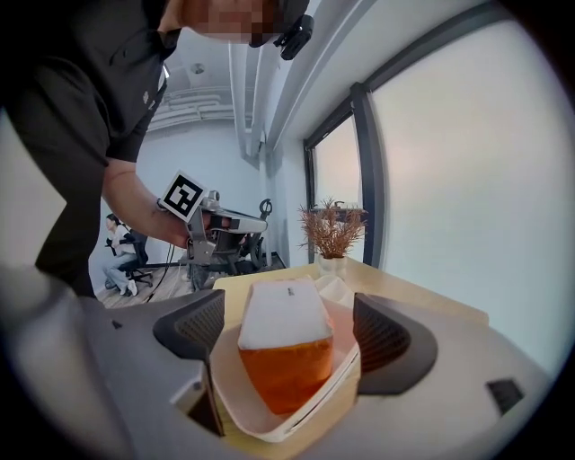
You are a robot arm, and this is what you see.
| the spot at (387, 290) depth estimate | 0.32 m. |
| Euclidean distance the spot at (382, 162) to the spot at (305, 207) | 1.02 m. |
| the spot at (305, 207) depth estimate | 1.60 m. |
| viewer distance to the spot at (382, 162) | 0.66 m. |
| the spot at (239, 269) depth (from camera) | 1.39 m. |
